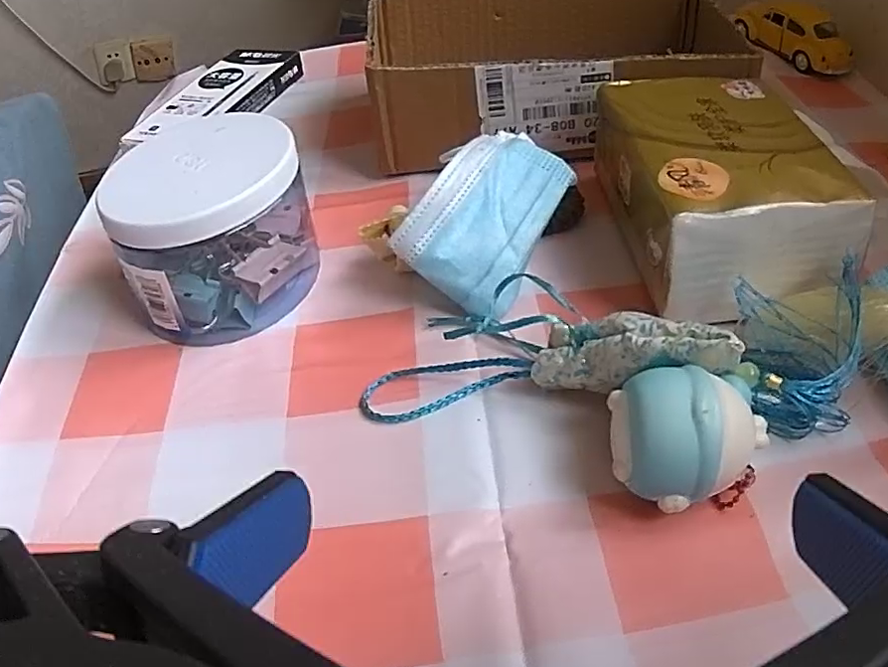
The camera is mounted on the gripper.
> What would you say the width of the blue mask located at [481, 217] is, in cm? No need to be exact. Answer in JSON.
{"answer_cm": 5}
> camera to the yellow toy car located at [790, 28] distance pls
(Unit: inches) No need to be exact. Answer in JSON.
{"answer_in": 22}
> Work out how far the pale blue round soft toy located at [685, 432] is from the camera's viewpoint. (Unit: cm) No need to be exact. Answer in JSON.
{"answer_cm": 23}
